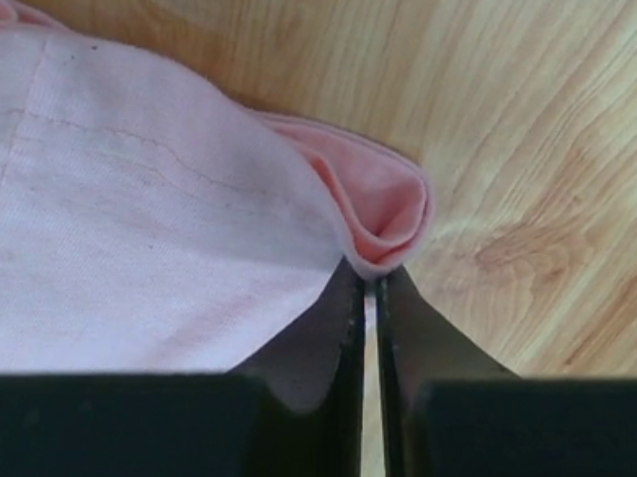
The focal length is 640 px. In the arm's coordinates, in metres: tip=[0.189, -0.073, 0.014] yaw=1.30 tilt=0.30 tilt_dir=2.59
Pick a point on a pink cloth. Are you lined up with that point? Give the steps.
Pink cloth: at (77, 211)
Going straight down, the gripper lands at: (370, 262)
Offset right in the image ≈ -0.063 m
Offset up in the image ≈ 0.020 m
Image right, in the arm's axes = (cos(yaw), sin(yaw)) = (cos(1.30), sin(1.30)) = (0.267, 0.964)
Image up, in the arm's axes = (-sin(yaw), cos(yaw)) = (-0.964, 0.267)
Move = offset right × image right + offset up × image up = -0.063 × (0.267, 0.964) + 0.020 × (-0.964, 0.267) = (-0.036, -0.055) m
Target = tip + move = (0.189, -0.073) + (-0.036, -0.055) = (0.153, -0.128) m
Length of the move = √((-0.036)² + (-0.055)²) = 0.066 m
Lined up (within 0.02 m)? 0.066 ≥ 0.02, so no
